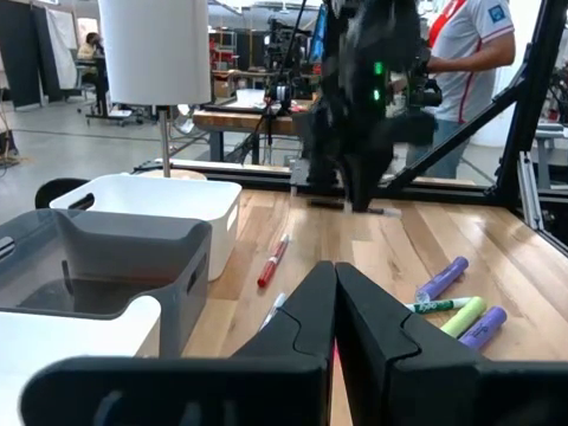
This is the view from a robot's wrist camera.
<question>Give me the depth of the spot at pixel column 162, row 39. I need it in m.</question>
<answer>It's about 0.556 meters away.</answer>
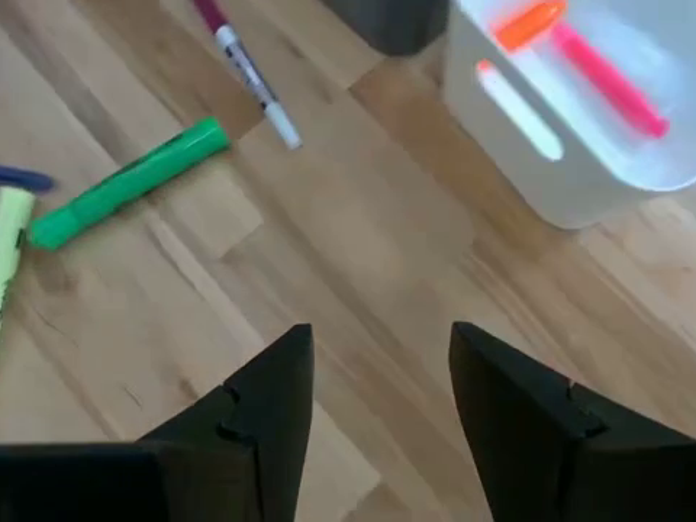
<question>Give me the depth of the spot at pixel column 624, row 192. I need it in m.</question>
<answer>It's about 0.192 meters away.</answer>
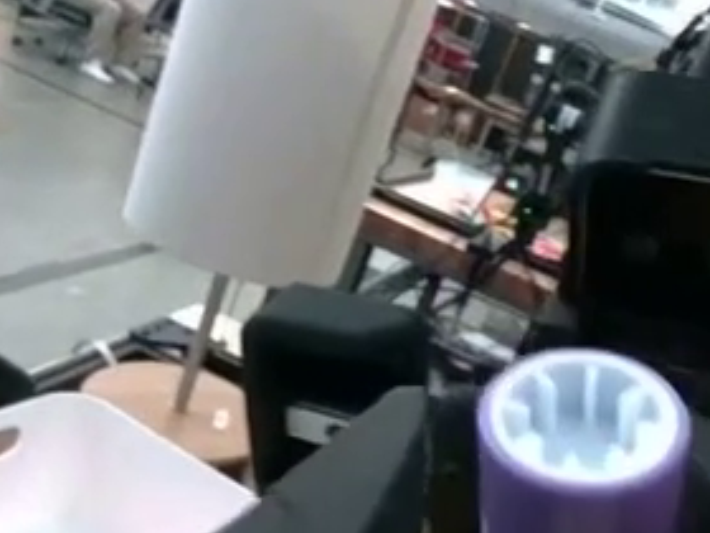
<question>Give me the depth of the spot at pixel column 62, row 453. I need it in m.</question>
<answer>It's about 0.522 meters away.</answer>
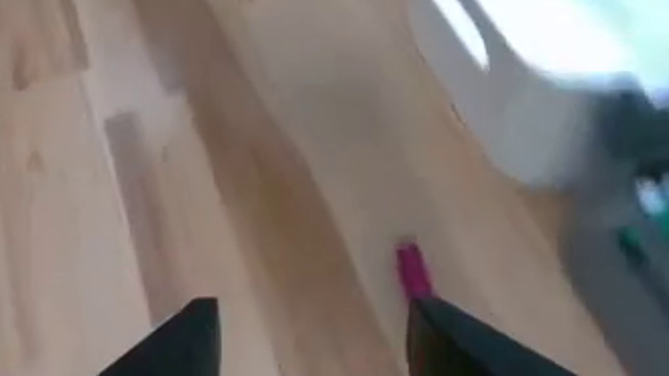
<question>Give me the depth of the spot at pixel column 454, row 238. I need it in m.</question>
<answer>It's about 0.286 meters away.</answer>
